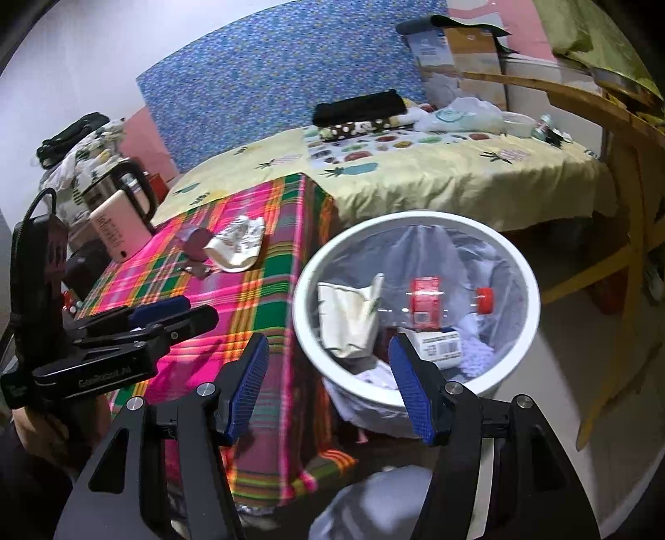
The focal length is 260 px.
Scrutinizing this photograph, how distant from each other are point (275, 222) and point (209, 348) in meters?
0.223

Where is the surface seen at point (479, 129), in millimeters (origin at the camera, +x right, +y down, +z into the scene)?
(585, -555, 728)

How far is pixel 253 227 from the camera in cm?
35.0

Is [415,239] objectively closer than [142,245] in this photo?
Yes

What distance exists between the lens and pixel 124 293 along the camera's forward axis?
0.376m

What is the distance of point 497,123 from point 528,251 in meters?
0.517

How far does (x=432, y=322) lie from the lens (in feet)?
0.810

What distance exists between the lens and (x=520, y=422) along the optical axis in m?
0.050

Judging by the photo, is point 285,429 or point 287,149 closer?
point 285,429

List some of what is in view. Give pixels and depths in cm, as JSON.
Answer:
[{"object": "white bin", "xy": [528, 291], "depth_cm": 17.5}, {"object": "pink box", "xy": [116, 229], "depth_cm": 44.5}, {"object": "crushed paper cup", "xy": [237, 245], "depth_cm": 33.1}, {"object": "kettle", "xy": [121, 195], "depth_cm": 43.4}, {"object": "crumpled paper cup", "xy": [349, 320], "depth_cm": 25.1}, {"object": "plastic bottle", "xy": [437, 308], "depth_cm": 24.1}]

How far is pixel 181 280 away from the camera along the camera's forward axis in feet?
1.125

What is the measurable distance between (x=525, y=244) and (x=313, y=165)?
0.894 meters

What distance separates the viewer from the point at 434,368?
0.085 meters

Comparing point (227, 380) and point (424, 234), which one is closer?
point (227, 380)

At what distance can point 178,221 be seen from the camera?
54.1 centimetres

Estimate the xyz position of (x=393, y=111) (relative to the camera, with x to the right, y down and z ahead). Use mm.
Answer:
(292, -702, 909)

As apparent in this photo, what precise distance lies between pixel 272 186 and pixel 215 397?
19.32 inches

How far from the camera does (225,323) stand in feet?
0.843
